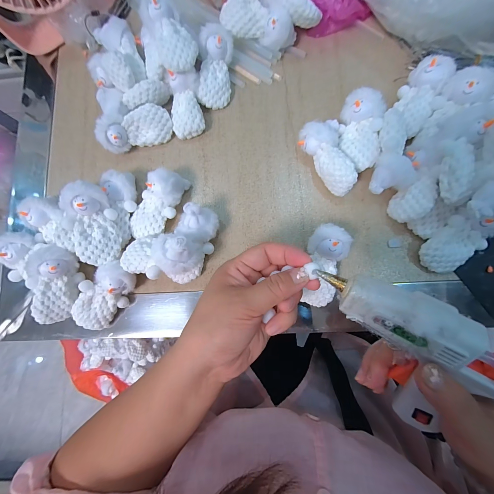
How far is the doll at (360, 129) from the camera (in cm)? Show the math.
Opposite edges: (371, 88), (357, 172)
Real span: about 9.5 cm
Apparent span = sqrt((371 - 357)^2 + (172 - 88)^2) = 85 px
Focal length: about 240 px
Depth = focal length * real span / apparent span = 240 * 9.5 / 85 = 26.8 cm
